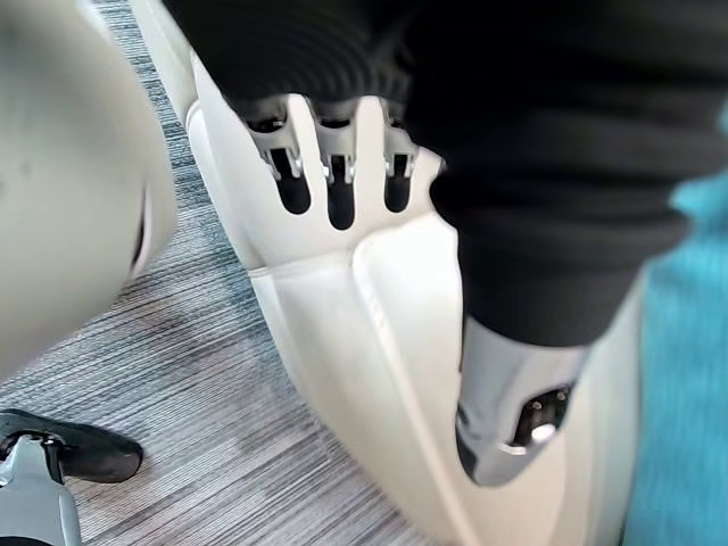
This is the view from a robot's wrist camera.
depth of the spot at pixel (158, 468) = 0.547 m
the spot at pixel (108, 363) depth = 0.518 m
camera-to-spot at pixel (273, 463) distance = 0.626 m
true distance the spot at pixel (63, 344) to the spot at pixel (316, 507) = 0.509 m
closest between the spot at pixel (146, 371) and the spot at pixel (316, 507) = the spot at pixel (146, 371)
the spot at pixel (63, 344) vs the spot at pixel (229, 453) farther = the spot at pixel (229, 453)
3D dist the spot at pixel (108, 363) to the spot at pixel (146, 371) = 0.050 m
